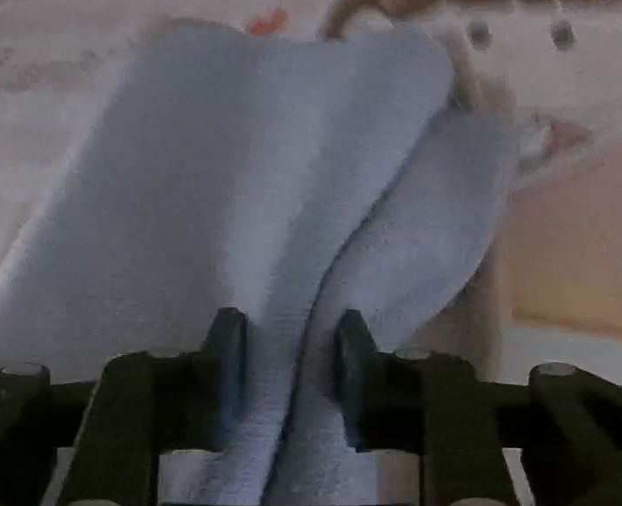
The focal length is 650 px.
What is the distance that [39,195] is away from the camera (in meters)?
0.344

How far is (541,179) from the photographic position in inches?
8.65

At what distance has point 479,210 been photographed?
0.598ft

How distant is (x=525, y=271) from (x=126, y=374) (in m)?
0.152

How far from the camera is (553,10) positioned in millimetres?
250

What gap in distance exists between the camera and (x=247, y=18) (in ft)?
1.101

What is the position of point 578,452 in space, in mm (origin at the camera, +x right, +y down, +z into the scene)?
(31, 24, 69)

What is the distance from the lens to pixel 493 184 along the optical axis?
18.9 cm

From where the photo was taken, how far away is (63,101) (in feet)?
1.246

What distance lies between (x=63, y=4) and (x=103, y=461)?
0.469 meters

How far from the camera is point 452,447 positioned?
74mm

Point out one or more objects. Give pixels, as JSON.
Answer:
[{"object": "cloth", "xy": [270, 155]}]

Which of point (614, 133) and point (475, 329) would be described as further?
point (614, 133)

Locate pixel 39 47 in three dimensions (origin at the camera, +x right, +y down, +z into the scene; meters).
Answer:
(-0.199, -0.146, 0.433)

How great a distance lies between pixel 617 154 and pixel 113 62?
293 millimetres
